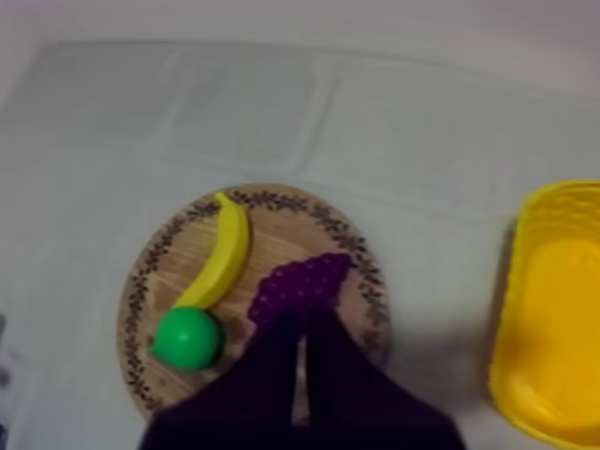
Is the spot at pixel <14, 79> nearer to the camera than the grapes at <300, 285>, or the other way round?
The grapes at <300, 285>
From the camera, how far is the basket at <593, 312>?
39 centimetres
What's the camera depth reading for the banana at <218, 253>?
48 centimetres
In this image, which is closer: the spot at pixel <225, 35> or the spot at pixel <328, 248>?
The spot at pixel <328, 248>
